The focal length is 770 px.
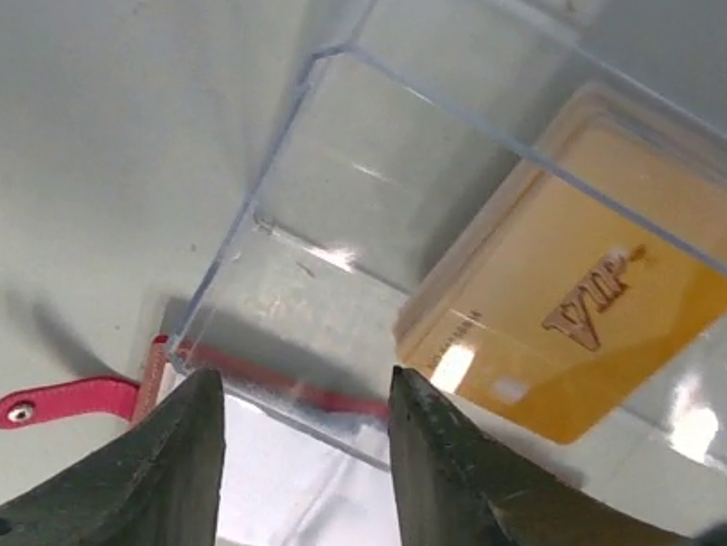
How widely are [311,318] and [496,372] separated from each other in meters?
0.068

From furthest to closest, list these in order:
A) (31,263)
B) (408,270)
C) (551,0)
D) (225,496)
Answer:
1. (225,496)
2. (31,263)
3. (408,270)
4. (551,0)

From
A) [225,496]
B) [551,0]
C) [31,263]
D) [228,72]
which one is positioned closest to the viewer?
[551,0]

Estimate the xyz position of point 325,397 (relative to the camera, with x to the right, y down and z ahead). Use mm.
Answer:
(-14, 44, 270)

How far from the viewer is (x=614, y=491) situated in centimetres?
27.2

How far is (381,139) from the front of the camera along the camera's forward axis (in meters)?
0.206

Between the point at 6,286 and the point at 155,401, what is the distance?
68 mm

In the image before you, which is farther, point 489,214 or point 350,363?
point 350,363

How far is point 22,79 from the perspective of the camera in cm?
21.5

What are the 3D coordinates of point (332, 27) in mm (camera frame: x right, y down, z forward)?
(-8, -60, 190)

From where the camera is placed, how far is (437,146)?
0.204 meters

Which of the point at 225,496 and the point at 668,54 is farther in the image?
the point at 225,496

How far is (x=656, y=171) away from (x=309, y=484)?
6.75 inches

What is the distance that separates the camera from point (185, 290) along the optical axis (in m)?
0.253

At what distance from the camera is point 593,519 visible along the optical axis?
0.255 feet

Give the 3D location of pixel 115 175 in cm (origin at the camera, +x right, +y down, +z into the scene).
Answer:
(-7.5, -3.0, 22.9)

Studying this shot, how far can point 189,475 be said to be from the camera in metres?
0.100

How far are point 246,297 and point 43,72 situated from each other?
91 millimetres

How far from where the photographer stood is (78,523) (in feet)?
0.239

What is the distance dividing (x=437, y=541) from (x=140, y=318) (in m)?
0.194

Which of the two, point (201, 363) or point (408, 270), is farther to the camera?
point (201, 363)

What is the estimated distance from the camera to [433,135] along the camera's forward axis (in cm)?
20.2

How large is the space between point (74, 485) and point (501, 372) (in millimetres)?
141
